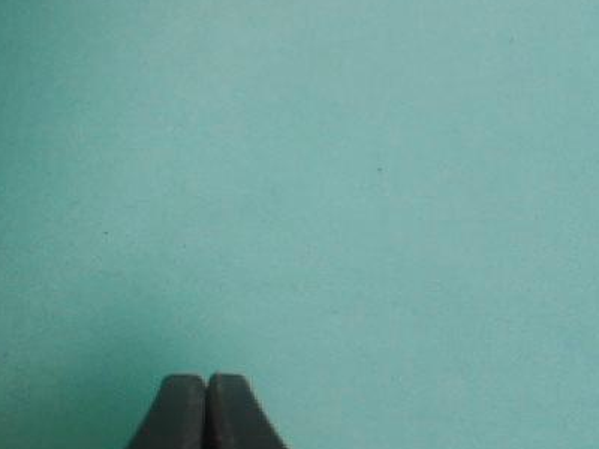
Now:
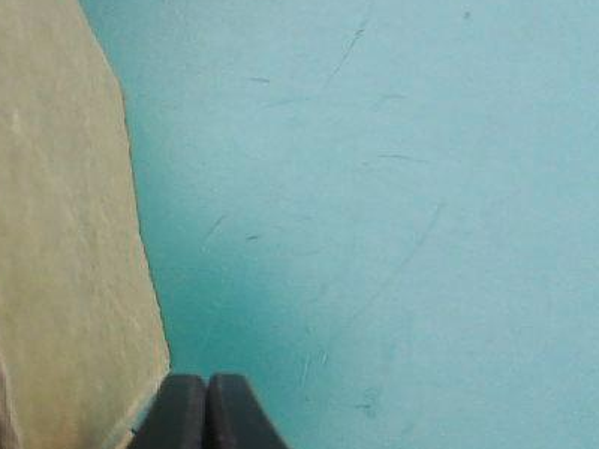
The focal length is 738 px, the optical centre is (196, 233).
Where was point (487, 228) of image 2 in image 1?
out of view
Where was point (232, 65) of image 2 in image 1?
out of view
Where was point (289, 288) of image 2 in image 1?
out of view
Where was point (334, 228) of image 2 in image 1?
out of view
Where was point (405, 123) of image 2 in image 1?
out of view
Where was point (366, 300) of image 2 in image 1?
out of view
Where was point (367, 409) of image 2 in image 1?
out of view
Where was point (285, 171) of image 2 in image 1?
out of view
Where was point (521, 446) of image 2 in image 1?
out of view
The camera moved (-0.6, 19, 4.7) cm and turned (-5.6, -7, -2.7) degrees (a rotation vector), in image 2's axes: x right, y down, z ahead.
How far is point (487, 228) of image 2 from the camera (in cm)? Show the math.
Same point in image 1: out of view, so can't triangulate
Depth ≈ 25.3 cm
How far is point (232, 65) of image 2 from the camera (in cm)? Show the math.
Same point in image 1: out of view, so can't triangulate
Depth ≈ 25.8 cm
